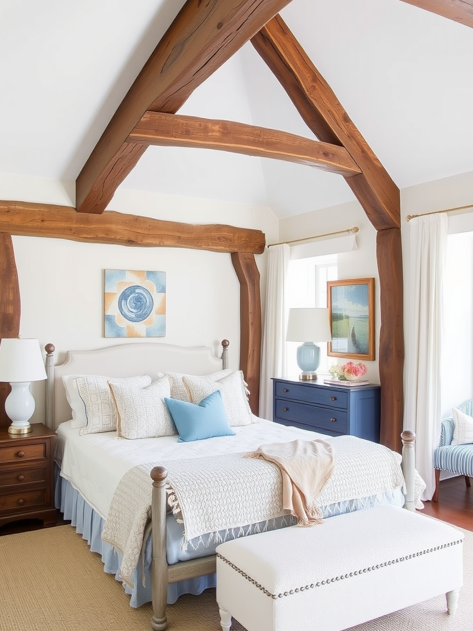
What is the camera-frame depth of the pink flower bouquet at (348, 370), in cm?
455.5
